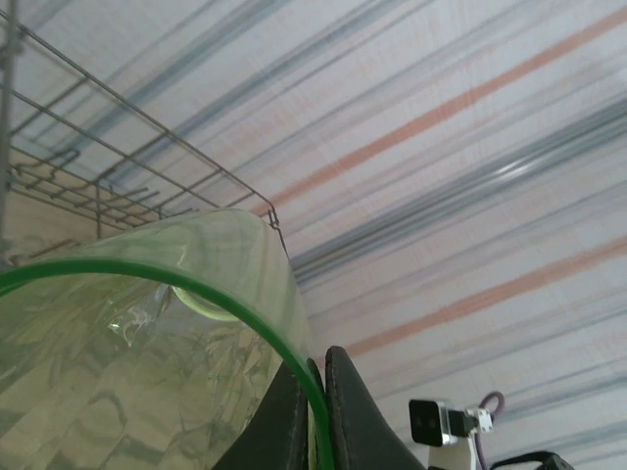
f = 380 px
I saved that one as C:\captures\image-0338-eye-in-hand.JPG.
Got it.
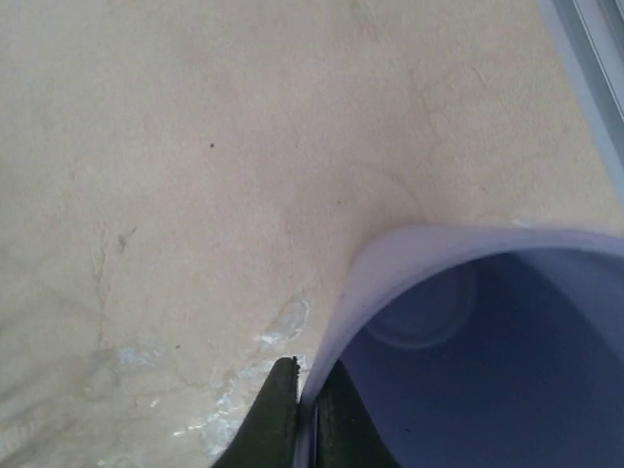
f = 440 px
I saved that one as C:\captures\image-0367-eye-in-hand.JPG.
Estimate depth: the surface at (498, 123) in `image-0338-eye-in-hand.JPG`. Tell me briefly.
About 767 millimeters.

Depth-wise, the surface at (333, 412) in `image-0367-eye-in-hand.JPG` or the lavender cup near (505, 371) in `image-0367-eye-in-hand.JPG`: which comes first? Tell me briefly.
The closer one is the surface at (333, 412) in `image-0367-eye-in-hand.JPG`.

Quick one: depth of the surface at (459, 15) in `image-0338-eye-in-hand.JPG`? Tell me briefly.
Around 534 millimeters.

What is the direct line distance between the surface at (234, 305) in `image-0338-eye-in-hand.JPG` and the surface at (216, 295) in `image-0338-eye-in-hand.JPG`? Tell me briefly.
My estimate is 4 millimeters.

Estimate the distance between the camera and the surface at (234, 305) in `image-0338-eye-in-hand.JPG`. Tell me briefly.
I'd estimate 69 millimeters.

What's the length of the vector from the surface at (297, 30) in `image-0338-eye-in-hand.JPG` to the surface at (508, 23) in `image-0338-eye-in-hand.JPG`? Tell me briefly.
They're about 329 millimeters apart.

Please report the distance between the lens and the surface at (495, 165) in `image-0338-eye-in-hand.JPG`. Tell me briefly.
Looks like 890 millimeters.

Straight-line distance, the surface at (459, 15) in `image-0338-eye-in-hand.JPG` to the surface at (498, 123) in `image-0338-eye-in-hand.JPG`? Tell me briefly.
301 millimeters or so.

